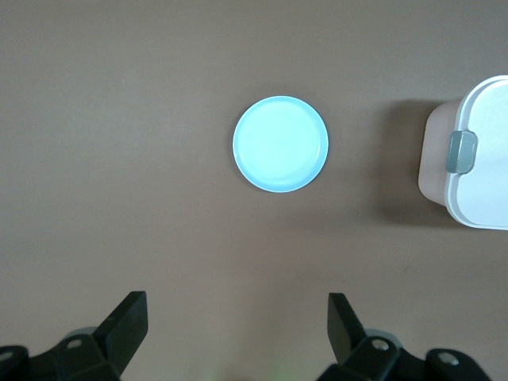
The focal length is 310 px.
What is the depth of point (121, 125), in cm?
60.0
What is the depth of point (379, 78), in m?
0.599
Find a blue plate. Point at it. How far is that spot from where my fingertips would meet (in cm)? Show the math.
Where the fingertips would meet: at (237, 310), depth ≈ 16.4 cm
Blue plate: at (279, 144), depth ≈ 61.1 cm
Forward = object depth - fingertip depth = 61.1 - 16.4 = 44.7 cm
Right of the fingertips ≈ 5.6 cm
Down from the fingertips ≈ -16.1 cm
Total distance = √(forward² + right² + down²) = √(44.7² + 5.6² + (-16.1)²) = 47.8 cm
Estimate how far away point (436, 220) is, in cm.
65.0
